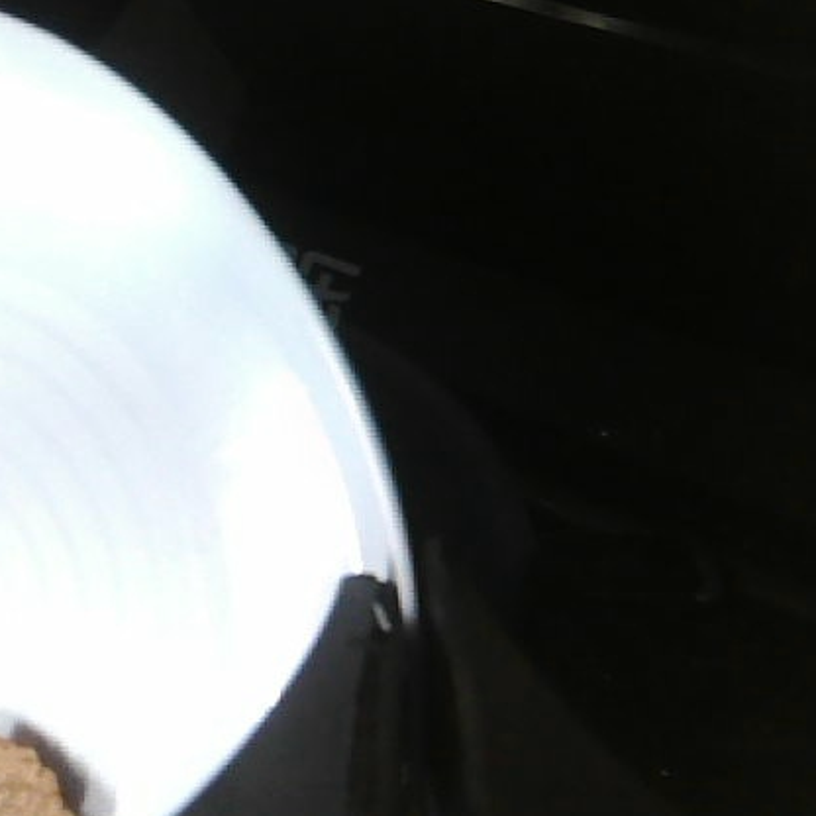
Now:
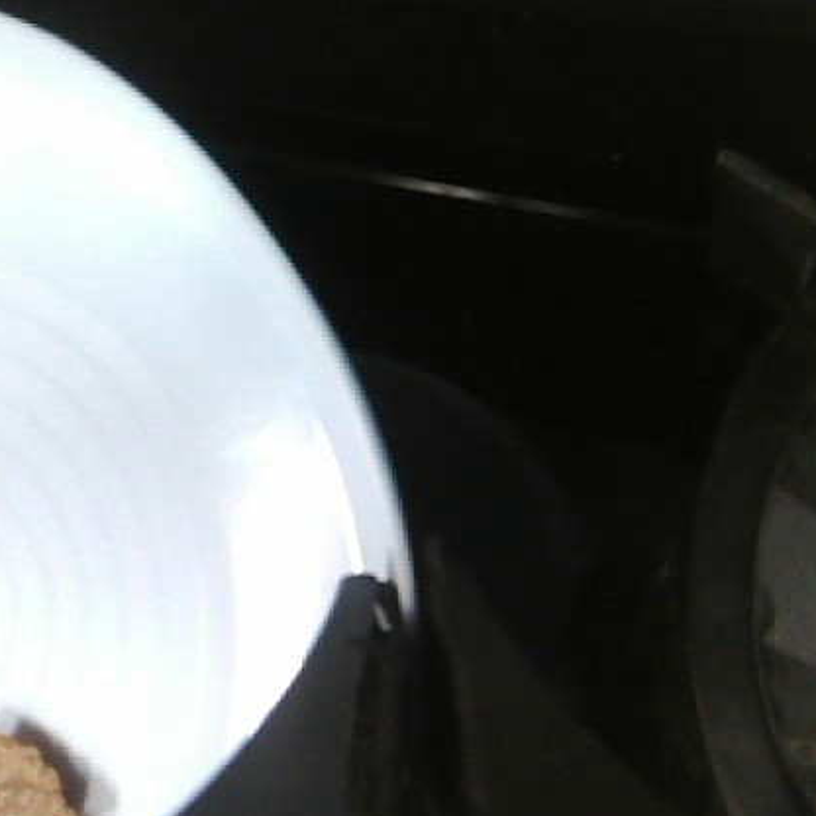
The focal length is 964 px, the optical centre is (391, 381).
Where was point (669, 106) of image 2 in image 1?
out of view
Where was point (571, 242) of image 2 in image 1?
out of view
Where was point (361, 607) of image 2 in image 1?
on the gripper
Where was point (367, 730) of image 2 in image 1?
on the gripper
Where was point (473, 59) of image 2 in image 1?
out of view
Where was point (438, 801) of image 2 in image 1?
on the gripper
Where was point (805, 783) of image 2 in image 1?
out of view
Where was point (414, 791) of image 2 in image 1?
on the gripper
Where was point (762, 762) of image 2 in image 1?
out of view
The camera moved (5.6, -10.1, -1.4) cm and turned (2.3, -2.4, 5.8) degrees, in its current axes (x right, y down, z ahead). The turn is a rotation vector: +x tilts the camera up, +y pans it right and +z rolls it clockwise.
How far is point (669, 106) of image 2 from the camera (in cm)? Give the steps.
Match in image 1: out of view, so can't triangulate
Depth ≈ 22.2 cm
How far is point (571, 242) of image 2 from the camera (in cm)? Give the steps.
Match in image 1: out of view, so can't triangulate
Depth ≈ 22.0 cm
